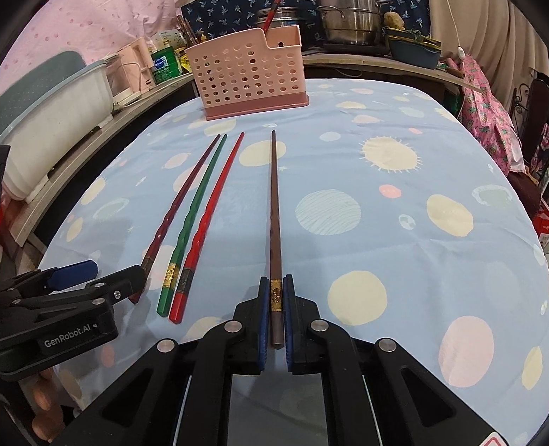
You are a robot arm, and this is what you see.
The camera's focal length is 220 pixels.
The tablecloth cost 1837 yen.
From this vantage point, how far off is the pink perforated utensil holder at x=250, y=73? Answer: 0.281 m
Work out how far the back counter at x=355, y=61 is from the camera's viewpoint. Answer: 0.533 m
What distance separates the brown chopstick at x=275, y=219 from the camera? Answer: 0.159 m
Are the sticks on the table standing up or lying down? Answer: lying flat
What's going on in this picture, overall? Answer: A black gripper hovers over a polka-dot tablecloth where several coloured sticks lie, with a pink perforated holder and kitchen items behind them.
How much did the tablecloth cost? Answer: The tablecloth cost 1837 yen.
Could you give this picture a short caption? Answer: Gripper reaching over colourful chopsticks
